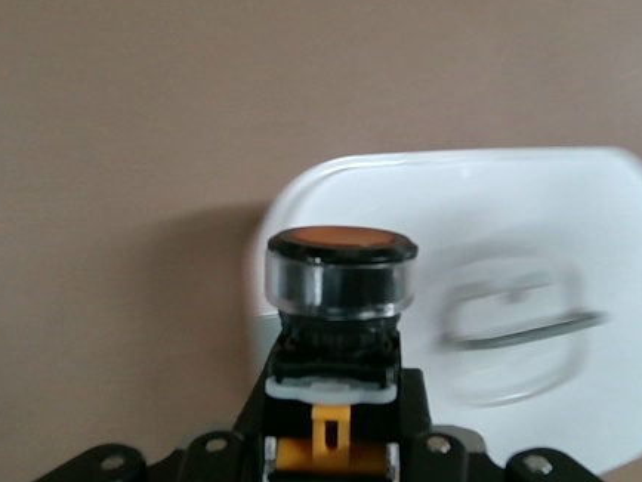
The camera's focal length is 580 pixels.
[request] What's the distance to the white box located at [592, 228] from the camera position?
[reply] roughly 403 mm
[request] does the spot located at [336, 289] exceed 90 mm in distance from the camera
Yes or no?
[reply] yes
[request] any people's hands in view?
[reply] No, there are no hands in view.
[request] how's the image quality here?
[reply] Soft and blurry, a bit grainy
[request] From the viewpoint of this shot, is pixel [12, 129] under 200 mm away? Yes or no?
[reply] no
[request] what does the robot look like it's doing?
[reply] It seems to be holding a round, orange-topped object near a white container.
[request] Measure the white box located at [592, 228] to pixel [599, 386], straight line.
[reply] roughly 115 mm
